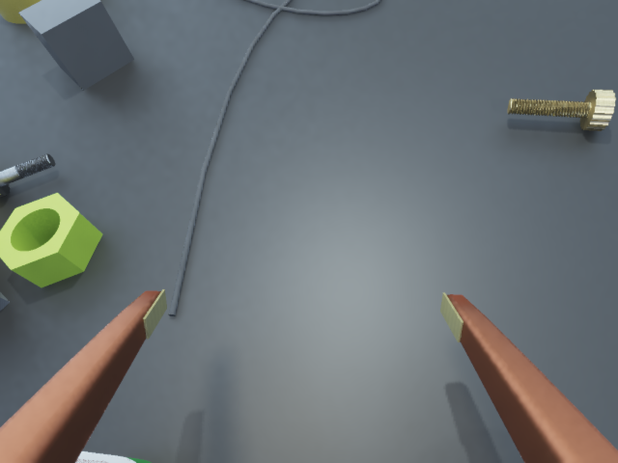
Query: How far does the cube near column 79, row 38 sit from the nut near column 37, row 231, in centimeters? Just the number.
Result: 14.1
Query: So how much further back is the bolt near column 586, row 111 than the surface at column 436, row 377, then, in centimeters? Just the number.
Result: 4.3
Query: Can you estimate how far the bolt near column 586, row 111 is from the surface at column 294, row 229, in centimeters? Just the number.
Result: 15.4
